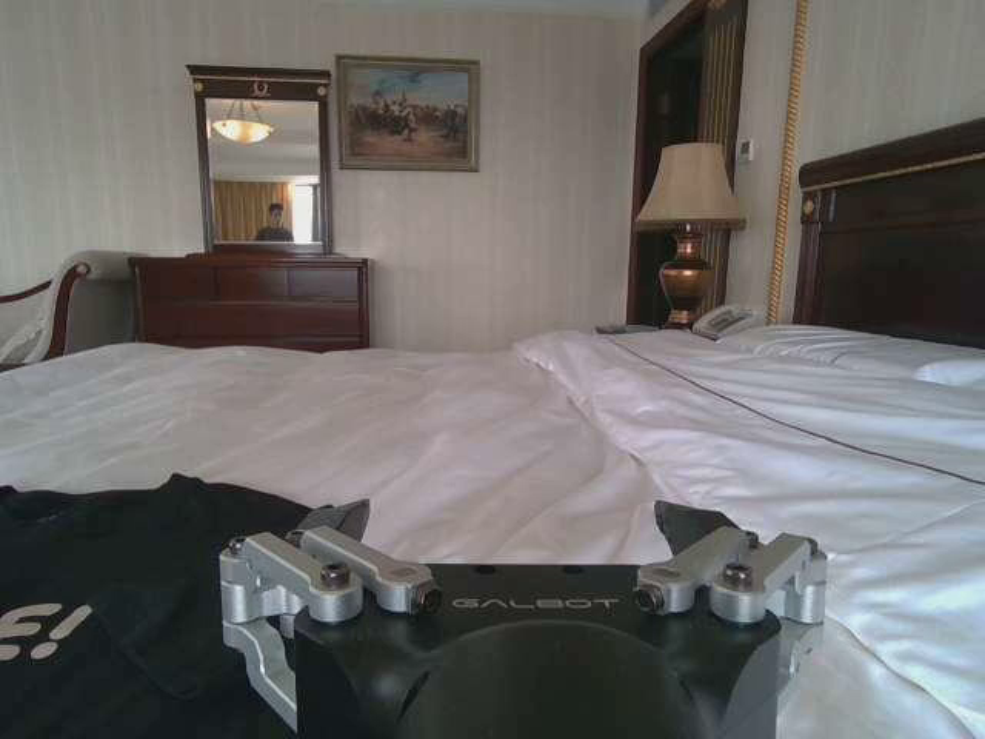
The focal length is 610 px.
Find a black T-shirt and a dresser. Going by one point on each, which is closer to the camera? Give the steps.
Black T-shirt: pixel (93, 591), depth ≈ 44.4 cm
Dresser: pixel (250, 300), depth ≈ 305.8 cm
Compare the depths: 44.4 < 305.8
Closer: black T-shirt
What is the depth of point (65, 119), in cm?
322.4
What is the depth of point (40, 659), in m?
0.376
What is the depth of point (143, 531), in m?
0.532
